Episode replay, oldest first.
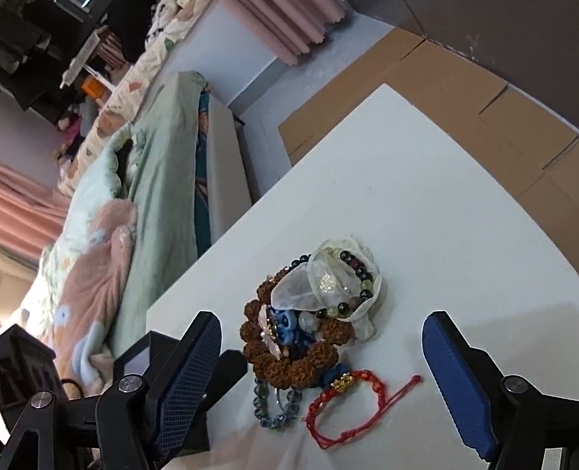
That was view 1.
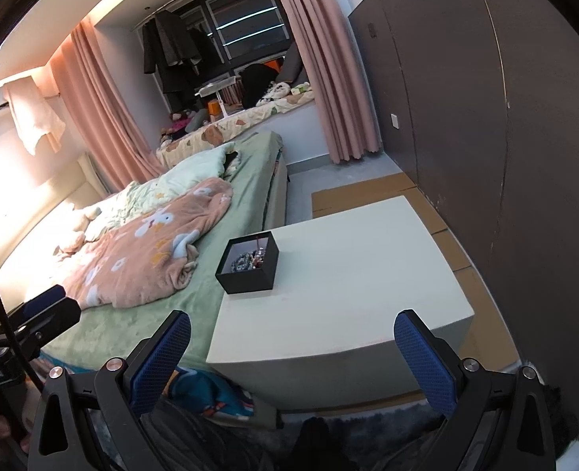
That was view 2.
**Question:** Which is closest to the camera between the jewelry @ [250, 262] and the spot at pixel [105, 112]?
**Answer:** jewelry @ [250, 262]

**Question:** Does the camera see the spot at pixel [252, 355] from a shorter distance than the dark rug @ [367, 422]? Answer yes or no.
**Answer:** yes

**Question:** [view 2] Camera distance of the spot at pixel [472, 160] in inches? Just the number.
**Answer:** 24.9

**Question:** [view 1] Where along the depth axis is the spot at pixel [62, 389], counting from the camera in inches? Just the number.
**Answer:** 7.1

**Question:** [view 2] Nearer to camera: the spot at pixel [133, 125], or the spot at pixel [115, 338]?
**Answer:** spot at pixel [115, 338]

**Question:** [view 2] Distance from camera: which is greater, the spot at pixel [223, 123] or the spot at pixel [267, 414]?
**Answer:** spot at pixel [223, 123]

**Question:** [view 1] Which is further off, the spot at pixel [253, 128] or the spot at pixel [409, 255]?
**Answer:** spot at pixel [253, 128]

